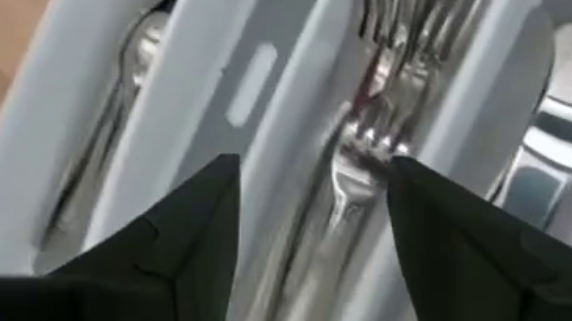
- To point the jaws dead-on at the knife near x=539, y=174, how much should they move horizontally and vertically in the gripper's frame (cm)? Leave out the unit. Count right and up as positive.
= (+8.4, -3.5)
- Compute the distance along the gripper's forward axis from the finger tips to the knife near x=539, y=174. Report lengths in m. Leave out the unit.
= 0.059
